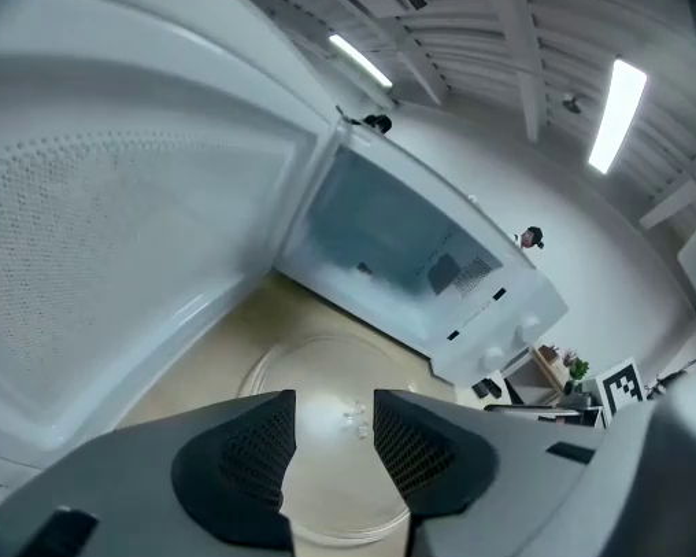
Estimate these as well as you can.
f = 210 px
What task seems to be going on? Reaching into an open microwave
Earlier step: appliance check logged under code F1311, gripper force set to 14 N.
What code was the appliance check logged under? The appliance check was logged under code F1311.
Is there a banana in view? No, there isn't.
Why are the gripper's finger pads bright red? They aren't red; they're black.
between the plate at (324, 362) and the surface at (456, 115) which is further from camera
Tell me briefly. I'd go with the surface at (456, 115).
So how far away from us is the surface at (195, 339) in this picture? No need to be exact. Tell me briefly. Looks like 17 cm.
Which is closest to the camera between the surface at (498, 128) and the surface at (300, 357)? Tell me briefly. The surface at (300, 357) is closer.
